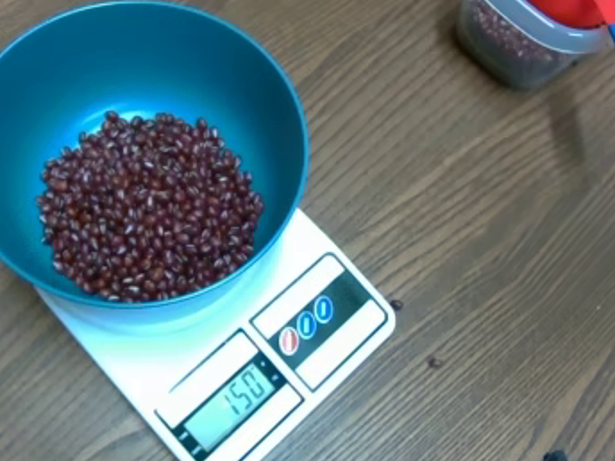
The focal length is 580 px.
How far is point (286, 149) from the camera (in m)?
0.308
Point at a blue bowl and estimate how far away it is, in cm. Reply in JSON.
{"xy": [133, 56], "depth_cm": 32.6}
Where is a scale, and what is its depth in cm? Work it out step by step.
Location: (224, 365)
Edge pixels: (128, 396), (319, 229)
Size in pixels = sqrt((319 - 128)**2 + (396 - 229)**2) = 254 px
Actual size ~ 15.0 cm
Depth = focal length * actual size / size in pixels = 580 * 15.0 / 254 = 34.3 cm
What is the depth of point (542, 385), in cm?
36.2
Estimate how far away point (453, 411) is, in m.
0.352
